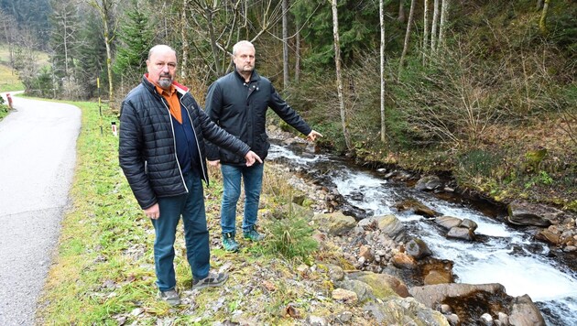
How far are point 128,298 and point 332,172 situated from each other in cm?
947

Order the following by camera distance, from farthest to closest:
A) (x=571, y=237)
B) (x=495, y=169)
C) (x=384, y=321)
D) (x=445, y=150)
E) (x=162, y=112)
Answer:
1. (x=445, y=150)
2. (x=495, y=169)
3. (x=571, y=237)
4. (x=384, y=321)
5. (x=162, y=112)

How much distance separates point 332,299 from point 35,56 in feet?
233

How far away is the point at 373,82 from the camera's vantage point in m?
13.6

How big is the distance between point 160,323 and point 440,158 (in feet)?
33.0

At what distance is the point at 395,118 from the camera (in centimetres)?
1214

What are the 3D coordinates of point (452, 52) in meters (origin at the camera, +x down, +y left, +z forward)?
(-3.50, -5.21, 11.02)

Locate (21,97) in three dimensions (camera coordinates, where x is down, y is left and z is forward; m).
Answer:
(-6.35, 25.89, 33.72)

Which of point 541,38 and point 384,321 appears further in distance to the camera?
point 541,38

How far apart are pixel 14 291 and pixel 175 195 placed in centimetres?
227

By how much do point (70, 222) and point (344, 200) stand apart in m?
6.53

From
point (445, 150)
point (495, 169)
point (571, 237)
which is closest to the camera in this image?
point (571, 237)

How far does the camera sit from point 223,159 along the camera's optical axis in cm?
382

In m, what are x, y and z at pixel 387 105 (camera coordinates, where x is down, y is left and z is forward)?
(-2.19, -3.80, 13.29)

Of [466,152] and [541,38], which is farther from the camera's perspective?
[541,38]

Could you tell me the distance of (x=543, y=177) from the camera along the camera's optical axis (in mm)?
8484

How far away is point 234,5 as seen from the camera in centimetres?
652

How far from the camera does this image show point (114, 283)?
3574 millimetres

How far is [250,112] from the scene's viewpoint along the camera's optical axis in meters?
3.81

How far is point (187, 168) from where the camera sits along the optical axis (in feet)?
9.58

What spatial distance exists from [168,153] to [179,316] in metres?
1.44

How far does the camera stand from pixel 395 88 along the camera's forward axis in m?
12.4
